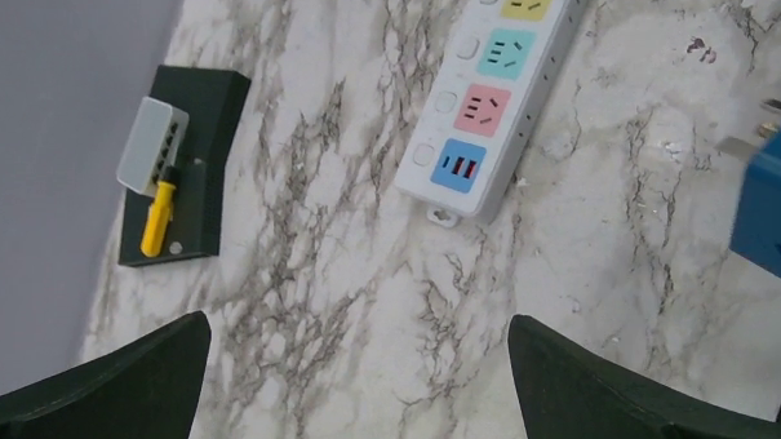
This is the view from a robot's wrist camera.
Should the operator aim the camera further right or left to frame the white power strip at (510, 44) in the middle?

Right.

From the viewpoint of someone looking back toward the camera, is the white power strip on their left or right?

Left.

